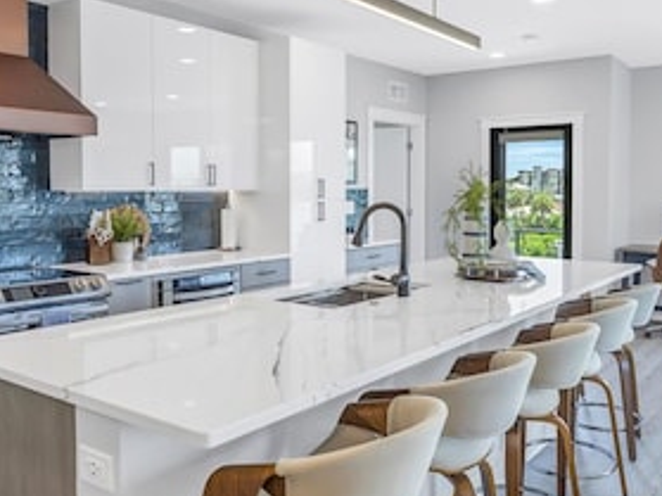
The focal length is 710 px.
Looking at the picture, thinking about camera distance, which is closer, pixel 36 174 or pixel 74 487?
pixel 74 487

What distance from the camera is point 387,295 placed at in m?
2.87

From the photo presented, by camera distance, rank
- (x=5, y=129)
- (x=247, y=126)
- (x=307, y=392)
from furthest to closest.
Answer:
(x=247, y=126) > (x=5, y=129) > (x=307, y=392)

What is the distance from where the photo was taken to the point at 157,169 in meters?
4.42

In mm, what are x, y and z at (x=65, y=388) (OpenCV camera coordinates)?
(-580, 304, 1583)

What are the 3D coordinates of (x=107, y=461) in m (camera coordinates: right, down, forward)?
(-0.49, 0.47, 1.59)

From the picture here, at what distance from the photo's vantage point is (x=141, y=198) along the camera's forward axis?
15.6ft

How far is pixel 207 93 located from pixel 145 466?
3.50 metres

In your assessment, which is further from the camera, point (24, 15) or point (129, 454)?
point (24, 15)

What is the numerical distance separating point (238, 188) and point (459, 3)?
1984mm

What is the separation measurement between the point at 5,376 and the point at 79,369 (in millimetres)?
167

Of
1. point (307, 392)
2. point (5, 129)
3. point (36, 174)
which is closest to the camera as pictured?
point (307, 392)

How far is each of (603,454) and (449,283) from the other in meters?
1.25

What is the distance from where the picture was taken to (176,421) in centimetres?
138

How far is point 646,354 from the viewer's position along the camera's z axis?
5.61m

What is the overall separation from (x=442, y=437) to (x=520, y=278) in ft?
5.23

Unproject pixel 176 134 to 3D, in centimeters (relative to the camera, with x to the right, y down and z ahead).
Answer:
(-98, -74, 454)

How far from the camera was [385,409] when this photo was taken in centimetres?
185

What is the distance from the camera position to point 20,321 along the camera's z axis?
10.8ft

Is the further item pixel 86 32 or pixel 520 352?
pixel 86 32

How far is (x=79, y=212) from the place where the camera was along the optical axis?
4.35 m

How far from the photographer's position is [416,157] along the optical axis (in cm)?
748

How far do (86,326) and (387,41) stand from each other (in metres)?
4.21
